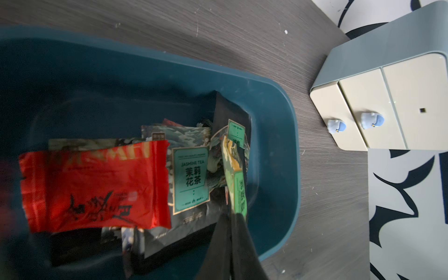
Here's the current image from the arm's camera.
(1) To decrease the gap between the crinkly red foil sachet at 95,186 and the teal-labelled jasmine sachet at 191,179 by moving only the crinkly red foil sachet at 95,186, do I sweep it left or right in the image?
1: right 2: left
Solution: 1
(2) Were the crinkly red foil sachet at 95,186 exchanged with an item placed at the very middle of the picture, in which direction, left or right, would the item be carried?
1: left 2: right
Solution: 1
